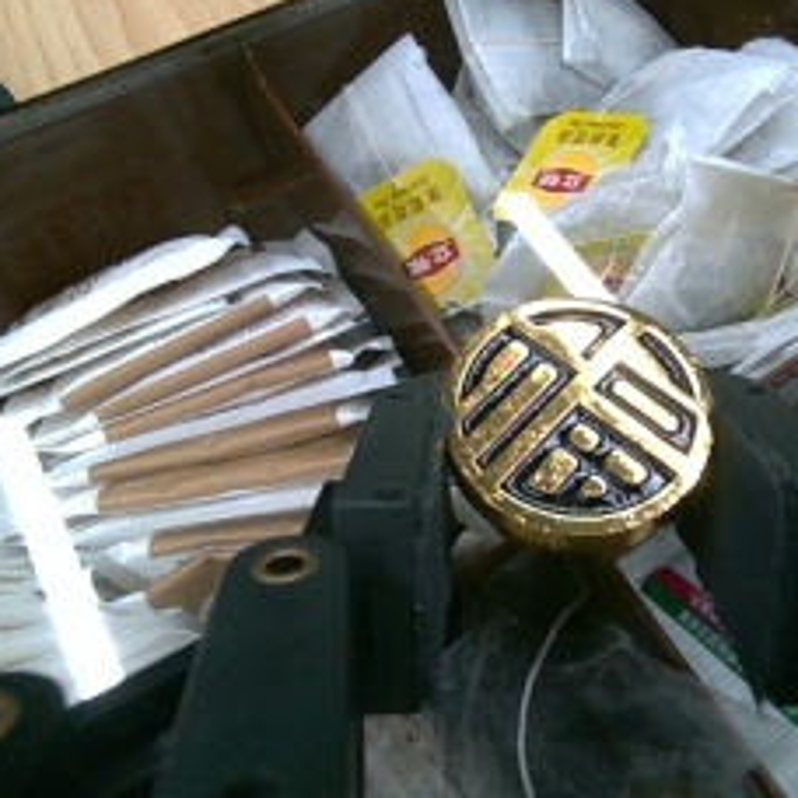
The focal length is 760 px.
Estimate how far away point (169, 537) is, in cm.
11.6
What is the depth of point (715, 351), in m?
0.133
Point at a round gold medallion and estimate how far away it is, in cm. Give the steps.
Position in the image: (579, 393)
Endpoints: (453, 427), (708, 427)
Size in the image = 708 - 453 = 255 px
True size ≈ 3.1 cm
Distance from the camera = focal length * true size / size in the image = 760 * 3.1 / 255 = 9.2 cm
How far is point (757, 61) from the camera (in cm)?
16.0
